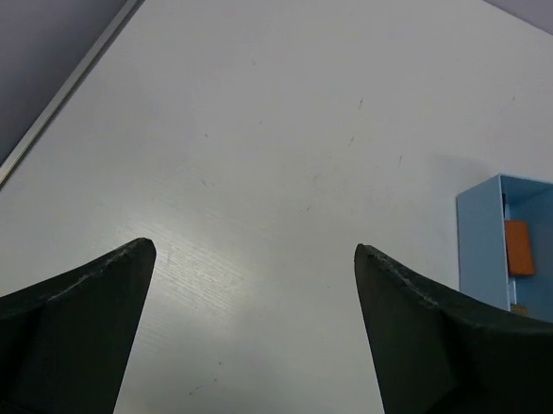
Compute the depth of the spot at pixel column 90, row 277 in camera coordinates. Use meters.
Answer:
about 0.100 m
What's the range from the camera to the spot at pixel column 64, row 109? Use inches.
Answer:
about 15.6 in
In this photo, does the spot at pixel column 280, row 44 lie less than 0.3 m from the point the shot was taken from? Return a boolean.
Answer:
false
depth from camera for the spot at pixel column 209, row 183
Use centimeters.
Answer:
about 40.1 cm
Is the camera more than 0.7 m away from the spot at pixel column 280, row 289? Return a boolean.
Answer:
false
